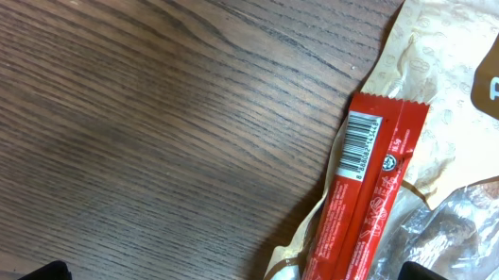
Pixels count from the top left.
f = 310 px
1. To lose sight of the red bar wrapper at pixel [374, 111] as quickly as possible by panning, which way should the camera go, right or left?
left
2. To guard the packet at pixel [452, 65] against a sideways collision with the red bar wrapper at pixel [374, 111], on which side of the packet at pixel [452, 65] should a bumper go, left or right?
left
